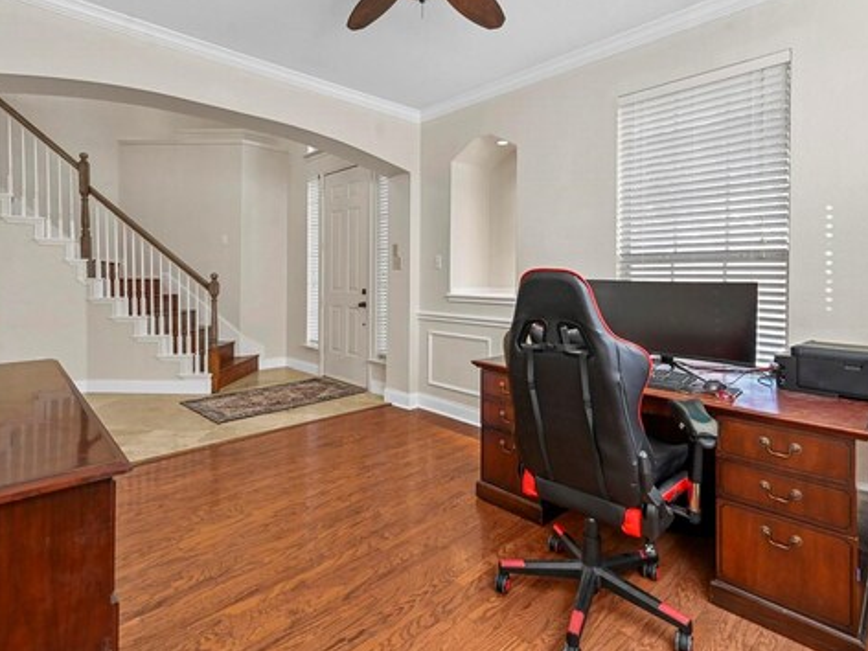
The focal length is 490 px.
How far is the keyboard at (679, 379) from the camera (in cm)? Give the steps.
Opposite edges: (651, 374), (703, 384)
Physical size ≈ 22.9 cm
Size in pixels = √((703 - 651)² + (384 - 374)²) = 53 px
Depth = focal length × physical size / size in pixels = 490 × 22.9 / 53 = 211.7 cm
